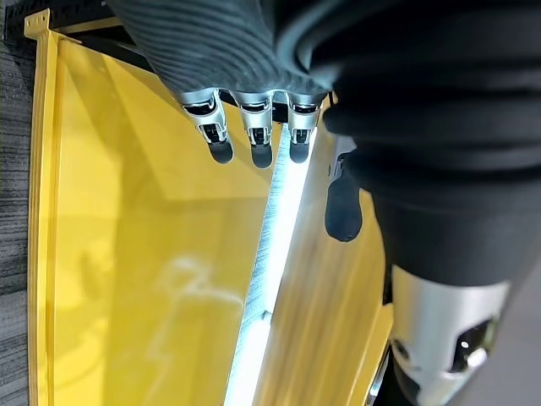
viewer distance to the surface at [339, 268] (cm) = 14.6
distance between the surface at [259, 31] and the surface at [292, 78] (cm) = 2.3
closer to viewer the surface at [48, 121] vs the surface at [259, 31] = surface at [259, 31]
